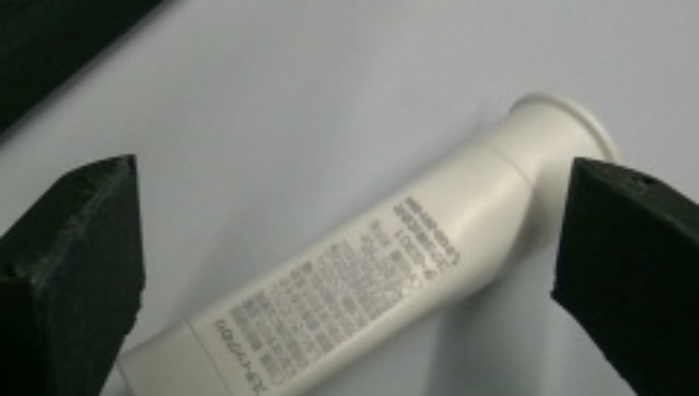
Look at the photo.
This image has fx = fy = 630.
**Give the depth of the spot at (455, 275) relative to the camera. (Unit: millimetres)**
The spot at (455, 275) sits about 101 millimetres away.

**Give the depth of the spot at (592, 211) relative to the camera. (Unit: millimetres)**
The spot at (592, 211) sits about 87 millimetres away.

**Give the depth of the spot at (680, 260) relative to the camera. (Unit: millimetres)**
The spot at (680, 260) sits about 75 millimetres away.

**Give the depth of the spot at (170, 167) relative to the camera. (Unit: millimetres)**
The spot at (170, 167) sits about 126 millimetres away.

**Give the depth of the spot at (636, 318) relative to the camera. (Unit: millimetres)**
The spot at (636, 318) sits about 82 millimetres away.

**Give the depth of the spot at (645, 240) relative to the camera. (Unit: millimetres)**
The spot at (645, 240) sits about 79 millimetres away.

